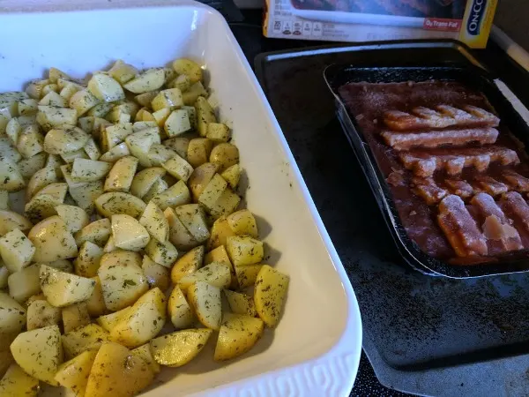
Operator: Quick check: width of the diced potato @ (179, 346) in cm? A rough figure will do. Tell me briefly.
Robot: From the image, the width of the diced potato @ (179, 346) is estimated at 2cm.
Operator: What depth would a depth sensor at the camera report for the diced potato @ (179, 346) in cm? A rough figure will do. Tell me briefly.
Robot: In camera coordinates, the diced potato @ (179, 346) has a depth of 48cm.
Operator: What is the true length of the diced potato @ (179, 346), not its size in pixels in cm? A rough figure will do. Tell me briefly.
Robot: Judging from the image, the diced potato @ (179, 346) is about 4cm long.
